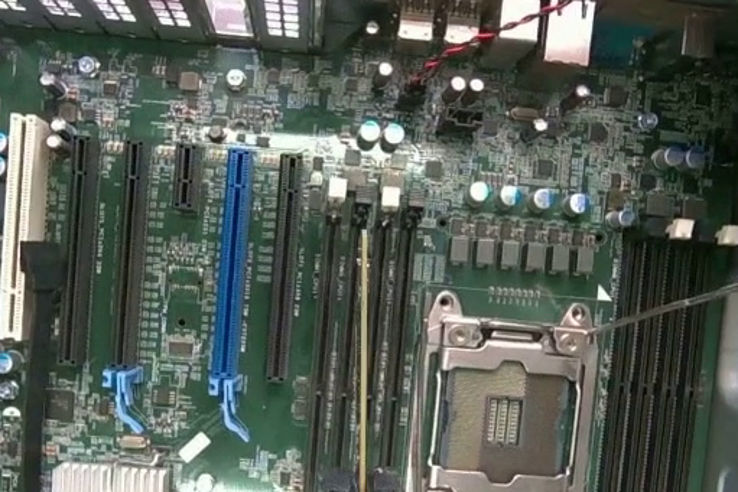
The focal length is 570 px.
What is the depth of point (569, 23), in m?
0.20
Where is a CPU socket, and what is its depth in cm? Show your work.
Location: (503, 387)
Edge pixels: (413, 407), (591, 424)
Size in the image = sqrt((591 - 413)^2 + (424 - 407)^2) = 179 px
True size ≈ 7.6 cm
Distance = focal length * true size / size in the image = 570 * 7.6 / 179 = 24.2 cm
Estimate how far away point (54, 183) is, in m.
0.23
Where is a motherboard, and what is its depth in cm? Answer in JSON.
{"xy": [221, 199], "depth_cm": 23.1}
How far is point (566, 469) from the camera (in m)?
0.24
